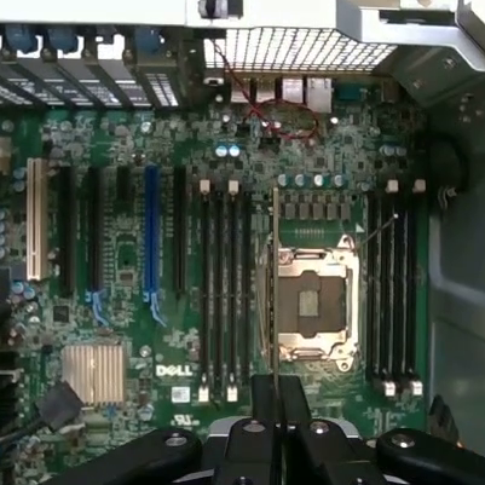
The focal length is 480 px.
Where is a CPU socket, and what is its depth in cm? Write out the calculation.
Location: (318, 278)
Edge pixels: (316, 249), (316, 359)
Span in pixels = 359 − 249 = 110 px
True span ≈ 8.2 cm
Distance from the camera = focal length × true span ÷ span in pixels = 480 × 8.2 ÷ 110 = 35.8 cm
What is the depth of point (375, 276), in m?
0.359
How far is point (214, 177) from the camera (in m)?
0.355
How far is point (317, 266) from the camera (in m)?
0.356
